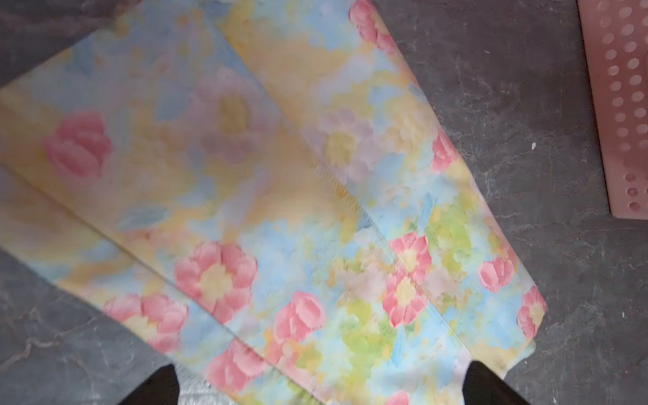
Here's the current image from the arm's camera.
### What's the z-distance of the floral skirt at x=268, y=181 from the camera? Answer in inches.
About 7.6 in.

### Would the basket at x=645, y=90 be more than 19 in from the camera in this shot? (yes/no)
No.

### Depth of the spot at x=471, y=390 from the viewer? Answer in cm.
About 9.0 cm.

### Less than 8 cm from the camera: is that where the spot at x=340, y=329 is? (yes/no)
No.

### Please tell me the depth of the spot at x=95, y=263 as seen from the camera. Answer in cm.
About 15.4 cm.

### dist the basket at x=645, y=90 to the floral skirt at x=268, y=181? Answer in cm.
About 36.5 cm.

